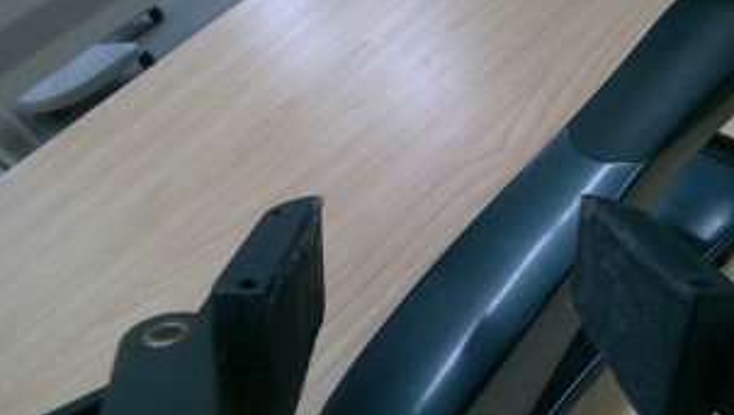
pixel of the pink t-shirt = Not found
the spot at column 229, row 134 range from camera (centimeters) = 38
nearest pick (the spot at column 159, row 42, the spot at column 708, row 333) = spot at column 708, row 333
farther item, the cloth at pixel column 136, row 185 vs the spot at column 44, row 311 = No cloth in this image
